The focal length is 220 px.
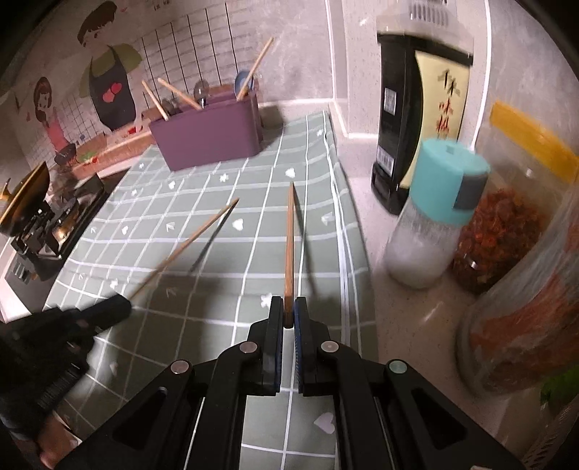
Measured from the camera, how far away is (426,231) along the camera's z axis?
0.430 ft

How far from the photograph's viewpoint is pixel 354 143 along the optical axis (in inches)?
9.76

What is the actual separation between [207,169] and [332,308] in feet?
1.002

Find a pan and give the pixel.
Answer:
(32, 210)

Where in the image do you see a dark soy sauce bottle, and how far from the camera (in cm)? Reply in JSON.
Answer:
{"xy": [419, 109], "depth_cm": 13.3}

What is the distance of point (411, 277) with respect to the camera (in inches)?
6.42

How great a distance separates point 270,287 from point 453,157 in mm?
170

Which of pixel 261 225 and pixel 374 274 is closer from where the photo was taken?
pixel 374 274

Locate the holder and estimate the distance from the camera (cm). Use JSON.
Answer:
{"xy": [209, 141], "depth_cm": 31.9}

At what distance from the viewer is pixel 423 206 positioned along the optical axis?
123 millimetres

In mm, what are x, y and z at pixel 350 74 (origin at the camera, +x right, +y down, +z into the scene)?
(70, -193, 189)

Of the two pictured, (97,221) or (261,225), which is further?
(97,221)

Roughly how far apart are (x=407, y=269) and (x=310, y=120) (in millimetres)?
343

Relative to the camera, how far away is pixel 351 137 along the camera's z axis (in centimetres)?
24.8

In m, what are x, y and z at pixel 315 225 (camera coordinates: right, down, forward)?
(0.028, -0.020, 0.228)

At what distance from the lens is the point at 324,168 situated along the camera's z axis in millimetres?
278

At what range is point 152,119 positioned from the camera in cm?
41.4

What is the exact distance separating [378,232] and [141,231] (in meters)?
0.304

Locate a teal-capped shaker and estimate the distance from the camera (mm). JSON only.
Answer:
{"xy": [430, 224], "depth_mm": 125}

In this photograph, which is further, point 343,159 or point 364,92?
point 343,159

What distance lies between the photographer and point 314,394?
0.219 ft
